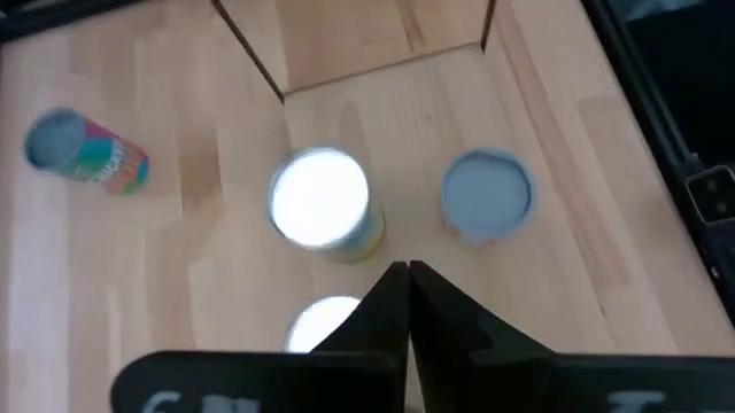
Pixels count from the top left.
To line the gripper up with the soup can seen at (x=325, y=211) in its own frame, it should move 3.9 cm to the left and 2.5 cm down.
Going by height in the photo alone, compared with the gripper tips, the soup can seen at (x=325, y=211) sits higher.
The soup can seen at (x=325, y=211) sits 13.1 cm from the gripper's fingertips.
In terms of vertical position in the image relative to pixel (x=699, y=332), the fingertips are further up.
